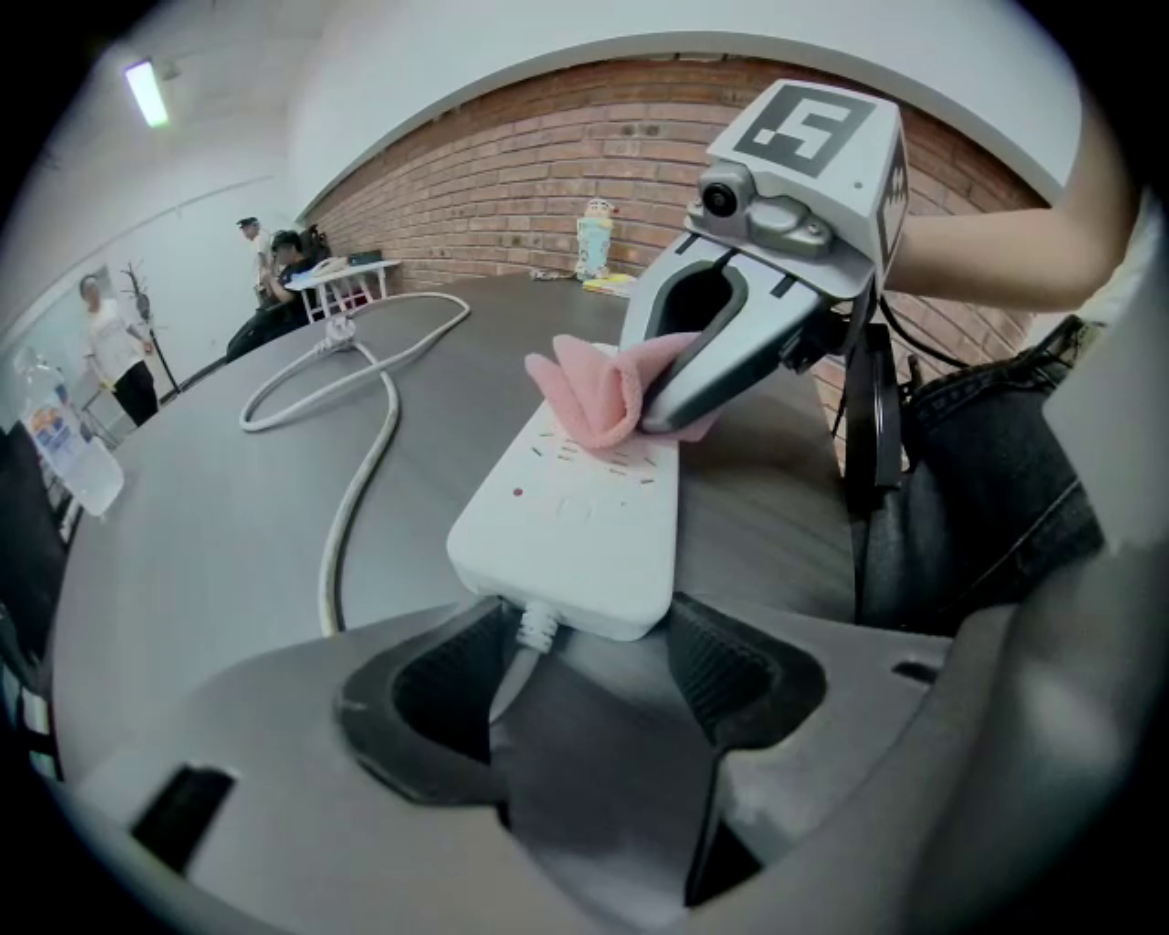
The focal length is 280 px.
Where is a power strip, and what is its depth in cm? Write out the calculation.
Position in the image: (574, 519)
Endpoints: (478, 490), (674, 548)
Size in pixels = sqrt((674 - 478)**2 + (548 - 490)**2) = 204 px
Real size ~ 8.3 cm
Distance from the camera = focal length * real size / size in pixels = 280 * 8.3 / 204 = 11.4 cm
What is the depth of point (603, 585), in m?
0.089
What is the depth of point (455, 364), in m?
0.256
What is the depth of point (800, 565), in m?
0.129
